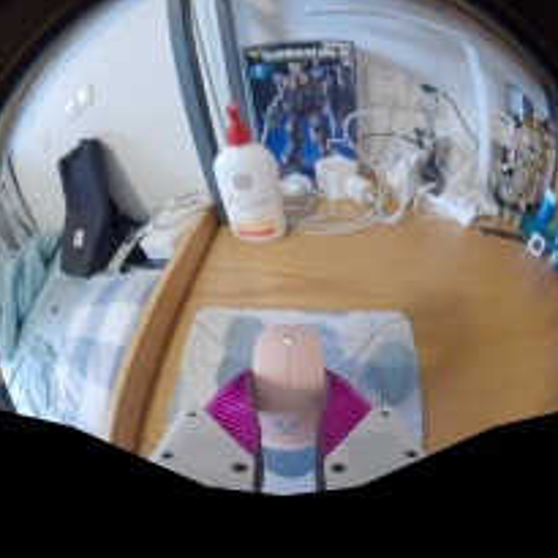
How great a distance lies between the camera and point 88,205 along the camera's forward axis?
1.944 feet

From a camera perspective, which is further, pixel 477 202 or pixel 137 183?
pixel 137 183

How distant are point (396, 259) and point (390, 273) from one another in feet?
0.10

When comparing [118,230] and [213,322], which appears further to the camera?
[118,230]

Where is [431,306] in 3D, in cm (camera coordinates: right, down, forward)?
(19.2, 3.4, 25.5)

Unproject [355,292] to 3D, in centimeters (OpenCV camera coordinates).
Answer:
(9.5, 1.7, 28.5)

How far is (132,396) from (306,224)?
351mm

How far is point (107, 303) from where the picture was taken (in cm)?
38.1

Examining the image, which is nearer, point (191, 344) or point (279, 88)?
point (191, 344)

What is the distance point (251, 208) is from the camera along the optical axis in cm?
31.0

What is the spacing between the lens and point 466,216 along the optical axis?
30.9 centimetres

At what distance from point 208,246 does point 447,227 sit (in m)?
0.42

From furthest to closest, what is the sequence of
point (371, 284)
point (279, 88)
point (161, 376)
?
point (279, 88)
point (371, 284)
point (161, 376)

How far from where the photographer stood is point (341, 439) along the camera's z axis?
7.6cm

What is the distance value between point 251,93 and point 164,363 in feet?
1.50

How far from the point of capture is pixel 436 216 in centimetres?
35.7

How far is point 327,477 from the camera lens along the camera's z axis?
0.06 meters

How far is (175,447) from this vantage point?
0.07 m

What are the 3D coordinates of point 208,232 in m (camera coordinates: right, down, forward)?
(-0.118, -0.077, 0.379)

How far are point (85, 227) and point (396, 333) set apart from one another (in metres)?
0.93

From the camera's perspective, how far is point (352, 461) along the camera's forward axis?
0.202ft

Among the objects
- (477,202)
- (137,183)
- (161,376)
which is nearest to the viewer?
(161,376)

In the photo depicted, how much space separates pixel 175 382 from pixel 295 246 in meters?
0.25
